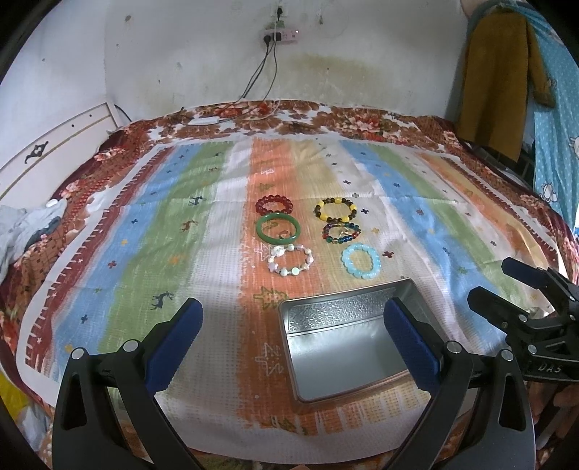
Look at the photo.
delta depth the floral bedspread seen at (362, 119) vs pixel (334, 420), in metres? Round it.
Depth difference is 0.78 m.

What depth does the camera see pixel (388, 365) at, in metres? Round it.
Pixel (388, 365) sits about 0.20 m away.

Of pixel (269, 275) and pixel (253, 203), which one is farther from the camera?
Pixel (253, 203) is farther.

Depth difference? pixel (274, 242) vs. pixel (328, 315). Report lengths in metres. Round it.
I'd say 0.13 m.

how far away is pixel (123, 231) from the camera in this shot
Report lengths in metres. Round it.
Approximately 0.34 m.

